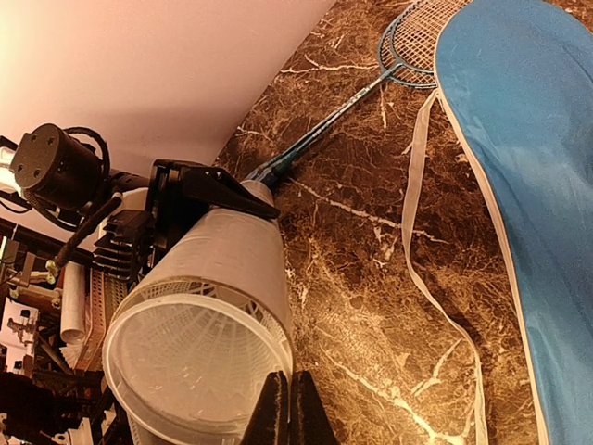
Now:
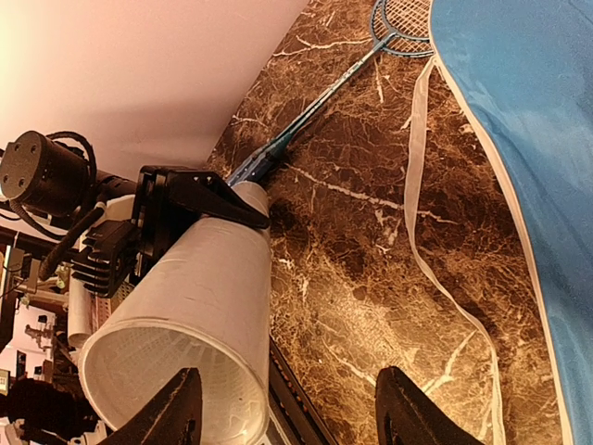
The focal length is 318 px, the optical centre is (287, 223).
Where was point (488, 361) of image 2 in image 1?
[472, 365]
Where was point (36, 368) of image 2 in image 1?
[16, 362]
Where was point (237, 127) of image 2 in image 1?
[242, 138]
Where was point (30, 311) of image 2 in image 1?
[13, 305]
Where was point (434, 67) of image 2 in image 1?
[435, 99]
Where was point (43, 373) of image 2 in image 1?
[23, 367]
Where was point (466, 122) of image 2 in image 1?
[461, 152]
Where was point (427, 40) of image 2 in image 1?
[431, 73]
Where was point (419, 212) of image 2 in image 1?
[414, 231]
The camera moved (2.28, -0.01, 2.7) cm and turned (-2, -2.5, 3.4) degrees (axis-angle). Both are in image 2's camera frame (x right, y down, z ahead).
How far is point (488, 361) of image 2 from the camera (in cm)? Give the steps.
Same point in image 1: (472, 365)
Lens distortion: too large to triangulate
Depth ≈ 20.4 cm
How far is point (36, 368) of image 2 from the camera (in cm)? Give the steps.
Same point in image 1: (16, 362)
Lens distortion: too large to triangulate
Depth ≈ 231.0 cm
